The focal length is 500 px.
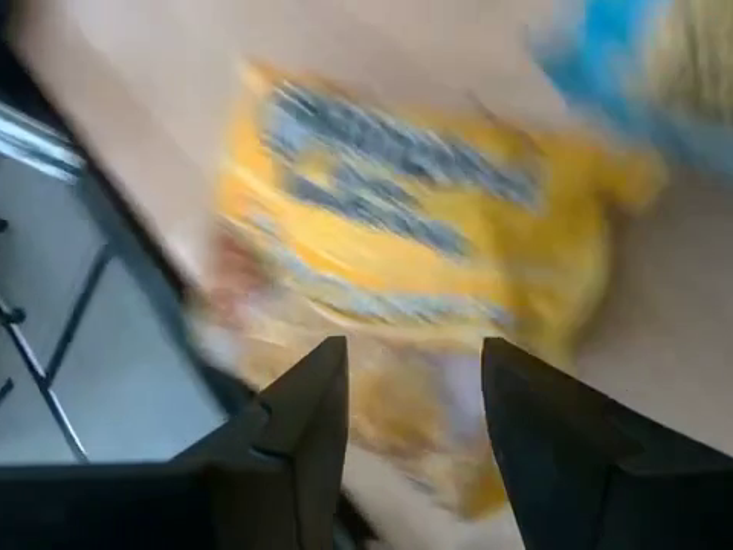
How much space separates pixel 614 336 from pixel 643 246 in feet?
0.089

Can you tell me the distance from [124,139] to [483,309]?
0.230 metres

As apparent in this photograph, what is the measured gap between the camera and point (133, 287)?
26.8 centimetres

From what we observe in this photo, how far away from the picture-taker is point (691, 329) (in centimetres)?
13.2

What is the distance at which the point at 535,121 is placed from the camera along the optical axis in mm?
152

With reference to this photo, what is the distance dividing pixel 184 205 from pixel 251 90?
9.0cm

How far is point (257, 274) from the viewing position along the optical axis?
175 mm

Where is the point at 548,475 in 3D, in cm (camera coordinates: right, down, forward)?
(2.8, 3.0, 7.4)

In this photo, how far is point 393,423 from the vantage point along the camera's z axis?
0.481 feet

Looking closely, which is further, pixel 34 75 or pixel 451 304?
pixel 34 75

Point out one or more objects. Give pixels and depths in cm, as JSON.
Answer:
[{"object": "packet", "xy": [413, 229], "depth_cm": 13.8}]

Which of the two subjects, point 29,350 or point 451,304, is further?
point 29,350

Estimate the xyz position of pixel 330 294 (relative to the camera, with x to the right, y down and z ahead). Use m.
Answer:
(-0.011, 0.006, 0.155)

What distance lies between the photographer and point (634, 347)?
140mm

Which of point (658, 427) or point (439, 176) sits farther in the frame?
point (439, 176)

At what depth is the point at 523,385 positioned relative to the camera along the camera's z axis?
82mm

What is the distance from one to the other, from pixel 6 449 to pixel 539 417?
2.960 meters

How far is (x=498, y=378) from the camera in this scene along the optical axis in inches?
3.62
